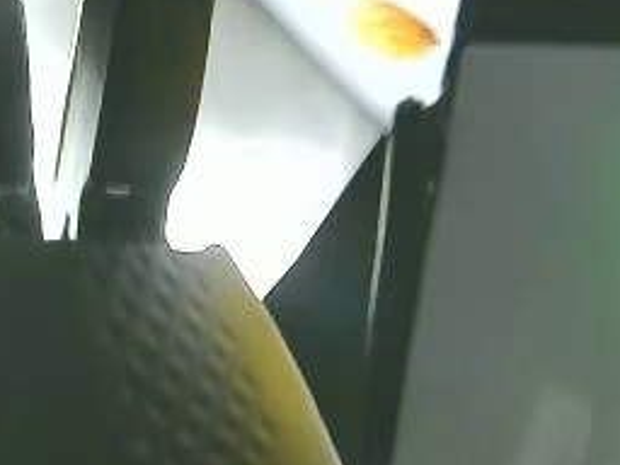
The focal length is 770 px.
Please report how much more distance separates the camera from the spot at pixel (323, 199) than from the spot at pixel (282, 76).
12.0 centimeters
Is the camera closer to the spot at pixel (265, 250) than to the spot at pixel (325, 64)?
No
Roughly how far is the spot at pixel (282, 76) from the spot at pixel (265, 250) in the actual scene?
16.0 centimeters
